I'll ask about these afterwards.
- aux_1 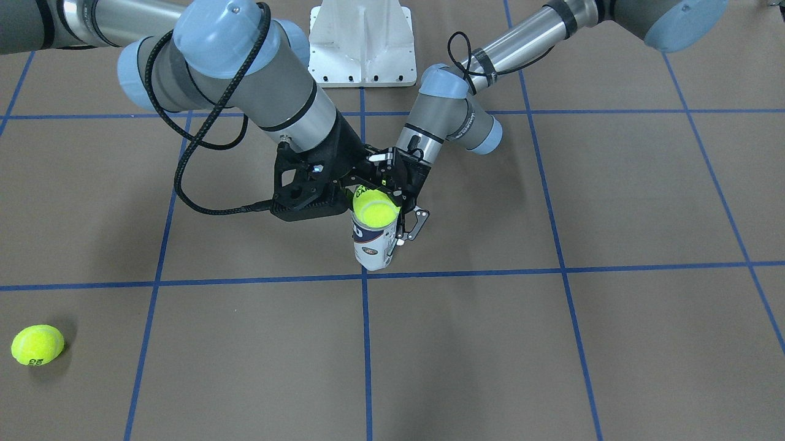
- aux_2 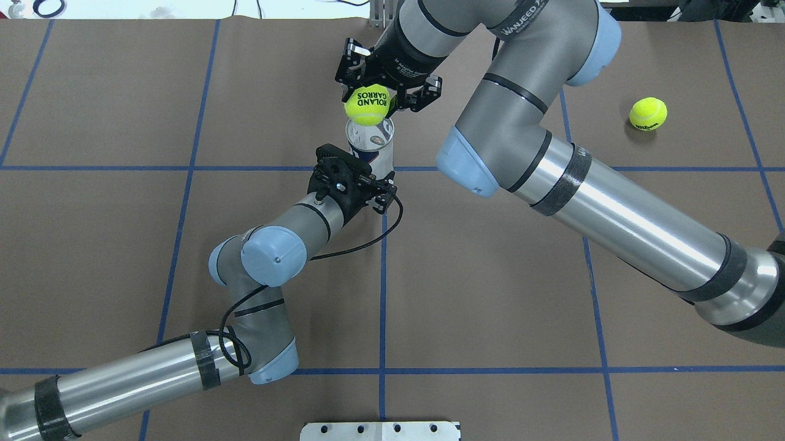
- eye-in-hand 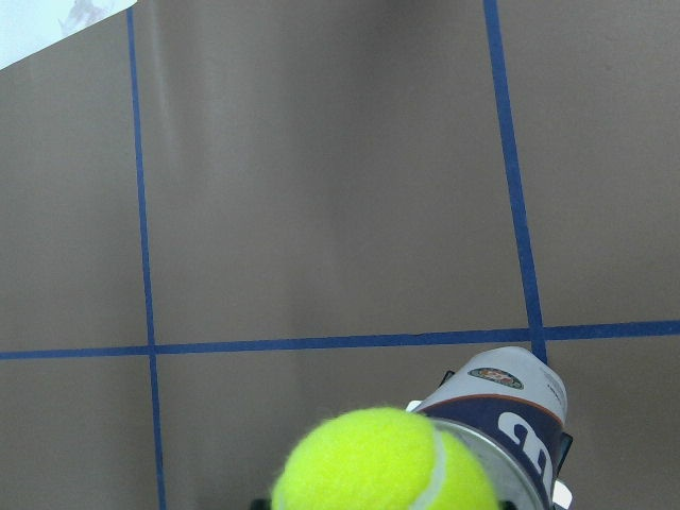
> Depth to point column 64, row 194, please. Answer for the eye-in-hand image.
Around 62.1 centimetres
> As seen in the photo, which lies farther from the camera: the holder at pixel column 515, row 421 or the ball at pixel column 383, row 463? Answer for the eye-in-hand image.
The holder
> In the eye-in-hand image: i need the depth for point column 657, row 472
Around 33.3 centimetres
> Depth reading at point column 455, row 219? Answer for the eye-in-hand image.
Around 39.9 centimetres
